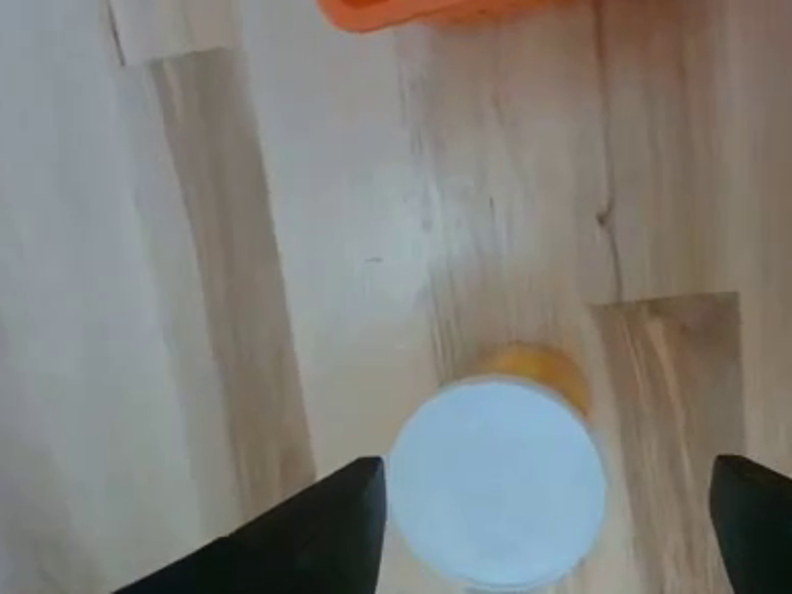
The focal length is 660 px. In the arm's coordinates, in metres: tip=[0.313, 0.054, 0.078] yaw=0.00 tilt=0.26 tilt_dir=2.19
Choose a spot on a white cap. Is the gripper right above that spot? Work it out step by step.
White cap: pixel (497, 480)
Spot straight below the gripper: (562, 453)
Error right in the picture ≈ -0.013 m
Error up in the picture ≈ -0.006 m
Picture right, in the arm's axes = (cos(yaw), sin(yaw)) = (cos(0.00), sin(0.00)) = (1.000, 0.000)
Picture up, in the arm's axes = (-sin(yaw), cos(yaw)) = (0.000, 1.000)
Move = error right × picture right + error up × picture up = -0.013 × (1.000, 0.000) + (-0.006) × (0.000, 1.000) = (-0.013, -0.006) m
Target = tip + move = (0.313, 0.054) + (-0.013, -0.006) = (0.300, 0.048) m
Distance to move = √((-0.013)² + (-0.006)²) = 0.014 m
Lined up (within 0.02 m)? 0.014 < 0.02, so yes
